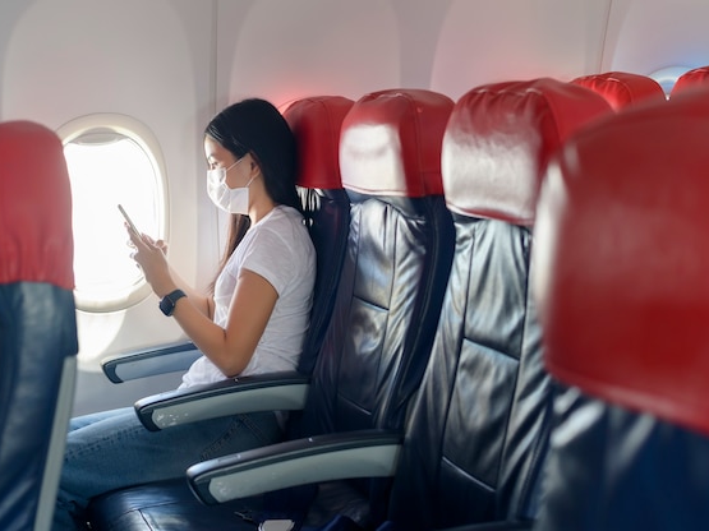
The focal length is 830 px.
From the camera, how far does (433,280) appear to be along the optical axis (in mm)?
1990

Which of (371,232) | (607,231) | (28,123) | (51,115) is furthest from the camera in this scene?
(51,115)

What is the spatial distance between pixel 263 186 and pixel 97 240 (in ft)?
2.70

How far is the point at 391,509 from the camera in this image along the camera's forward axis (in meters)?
1.91

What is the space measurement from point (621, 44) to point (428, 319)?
3.28m

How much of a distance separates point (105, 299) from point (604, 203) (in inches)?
105

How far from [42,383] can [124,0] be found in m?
1.94

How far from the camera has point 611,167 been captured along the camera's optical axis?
1.92ft

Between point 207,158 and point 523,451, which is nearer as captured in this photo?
point 523,451

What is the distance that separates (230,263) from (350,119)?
650 millimetres

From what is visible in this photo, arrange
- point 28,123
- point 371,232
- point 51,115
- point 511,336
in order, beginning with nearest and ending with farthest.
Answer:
point 28,123 → point 511,336 → point 371,232 → point 51,115

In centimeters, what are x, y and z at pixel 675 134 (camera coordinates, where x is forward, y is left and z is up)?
(58, -22, 9)

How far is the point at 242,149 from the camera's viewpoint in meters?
2.62

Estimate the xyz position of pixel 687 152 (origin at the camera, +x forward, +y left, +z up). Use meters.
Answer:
(0.57, -0.23, 0.08)

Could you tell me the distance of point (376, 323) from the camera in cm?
220

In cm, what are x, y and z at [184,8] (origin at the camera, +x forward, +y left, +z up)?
(294, 60, 91)

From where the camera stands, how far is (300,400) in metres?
2.46

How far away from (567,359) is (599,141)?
16 centimetres

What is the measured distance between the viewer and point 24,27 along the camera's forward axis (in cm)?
262

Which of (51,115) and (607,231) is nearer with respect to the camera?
(607,231)

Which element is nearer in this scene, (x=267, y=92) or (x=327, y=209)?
(x=327, y=209)

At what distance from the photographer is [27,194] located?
47.7 inches

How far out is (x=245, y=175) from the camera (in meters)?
2.63
